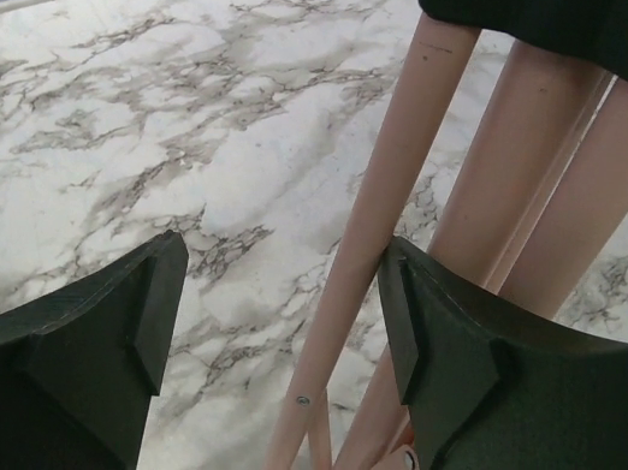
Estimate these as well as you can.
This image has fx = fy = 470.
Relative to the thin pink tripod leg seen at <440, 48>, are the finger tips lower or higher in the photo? Lower.
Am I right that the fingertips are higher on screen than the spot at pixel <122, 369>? Yes.
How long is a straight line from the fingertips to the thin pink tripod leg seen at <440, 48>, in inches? Approx. 3 inches.
